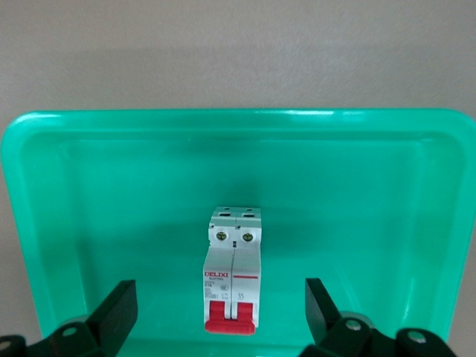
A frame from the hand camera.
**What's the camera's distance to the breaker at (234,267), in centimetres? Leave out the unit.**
17.7

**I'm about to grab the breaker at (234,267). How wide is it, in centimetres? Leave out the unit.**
3.5

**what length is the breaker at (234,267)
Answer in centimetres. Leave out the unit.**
8.6

